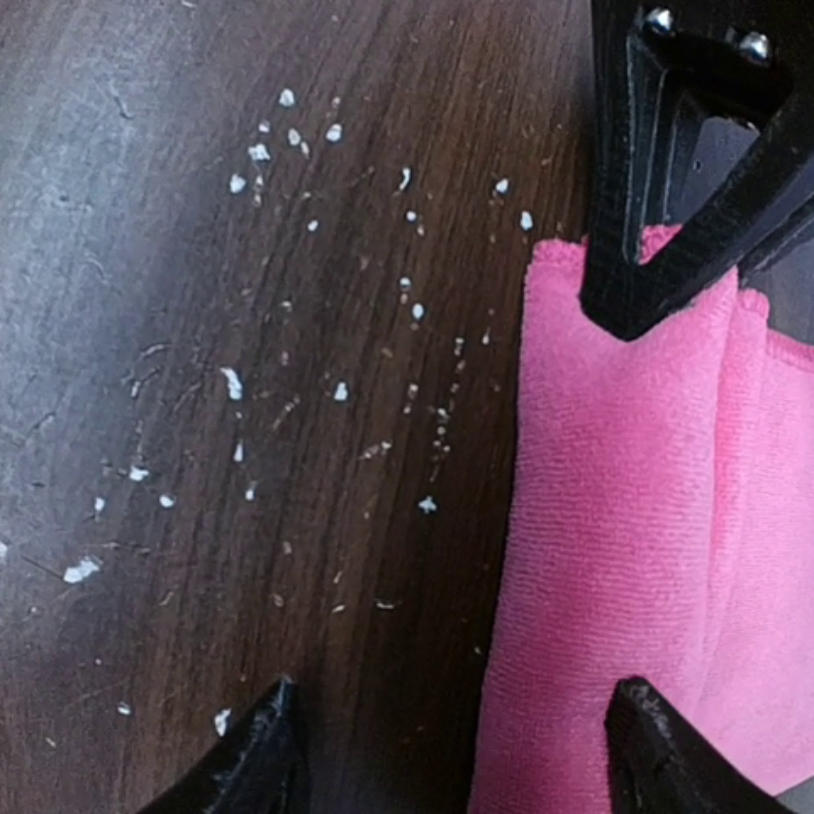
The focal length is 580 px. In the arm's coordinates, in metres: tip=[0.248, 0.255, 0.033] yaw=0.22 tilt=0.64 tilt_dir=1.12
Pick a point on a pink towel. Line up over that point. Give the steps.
Pink towel: pixel (726, 512)
Going straight down, the gripper lands at: (411, 666)
Offset right in the image ≈ 0.070 m
Offset up in the image ≈ 0.029 m
Image right, in the arm's axes = (cos(yaw), sin(yaw)) = (cos(0.22), sin(0.22)) = (0.976, 0.218)
Image up, in the arm's axes = (-sin(yaw), cos(yaw)) = (-0.218, 0.976)
Move = offset right × image right + offset up × image up = 0.070 × (0.976, 0.218) + 0.029 × (-0.218, 0.976) = (0.062, 0.044) m
Goal = tip + move = (0.248, 0.255) + (0.062, 0.044) = (0.310, 0.299) m
Distance to move = √(0.062² + 0.044²) = 0.076 m
Lined up before the move (within 0.02 m)? 0.076 ≥ 0.02, so no
